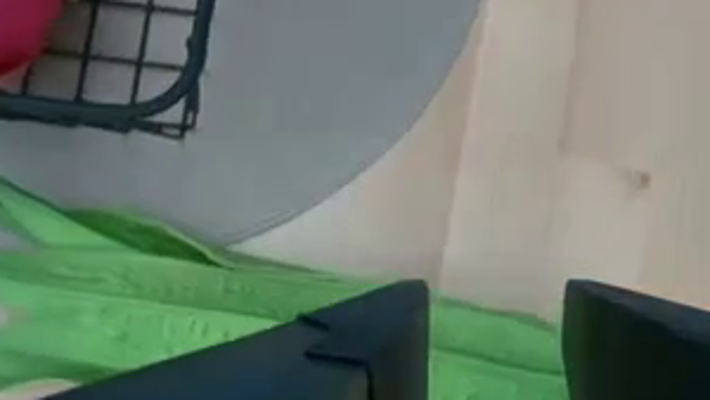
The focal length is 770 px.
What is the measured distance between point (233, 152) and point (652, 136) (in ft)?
0.684

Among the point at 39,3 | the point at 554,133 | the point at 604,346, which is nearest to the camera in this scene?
the point at 604,346

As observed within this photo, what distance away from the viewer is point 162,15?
0.387 metres

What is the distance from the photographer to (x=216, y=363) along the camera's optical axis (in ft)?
0.215

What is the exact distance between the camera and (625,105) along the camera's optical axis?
378mm

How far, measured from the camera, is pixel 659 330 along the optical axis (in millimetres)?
76

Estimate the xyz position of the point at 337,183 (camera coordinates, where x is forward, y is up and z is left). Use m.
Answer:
(0.372, 0.008, 0.007)

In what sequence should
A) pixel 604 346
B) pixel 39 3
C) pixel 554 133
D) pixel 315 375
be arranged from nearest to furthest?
pixel 315 375
pixel 604 346
pixel 39 3
pixel 554 133

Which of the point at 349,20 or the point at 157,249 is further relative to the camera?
the point at 349,20

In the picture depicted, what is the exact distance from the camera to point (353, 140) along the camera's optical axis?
376 mm

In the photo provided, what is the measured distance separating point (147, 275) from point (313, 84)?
12.2 centimetres

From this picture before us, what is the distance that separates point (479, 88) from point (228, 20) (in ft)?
0.425

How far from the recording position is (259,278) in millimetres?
331

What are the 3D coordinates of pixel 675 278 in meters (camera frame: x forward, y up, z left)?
(0.363, -0.038, -0.158)

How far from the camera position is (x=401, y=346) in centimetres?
7.6

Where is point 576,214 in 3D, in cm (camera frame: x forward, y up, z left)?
(36.9, -0.7, -10.9)

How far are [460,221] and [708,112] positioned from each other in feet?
0.466

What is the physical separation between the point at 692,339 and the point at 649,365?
0.033 ft

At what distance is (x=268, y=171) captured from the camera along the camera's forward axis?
1.226 ft

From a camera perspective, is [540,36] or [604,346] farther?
[540,36]

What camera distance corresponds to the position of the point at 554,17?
0.387 metres

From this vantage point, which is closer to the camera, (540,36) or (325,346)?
(325,346)

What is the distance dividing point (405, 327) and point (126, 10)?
34.6 centimetres
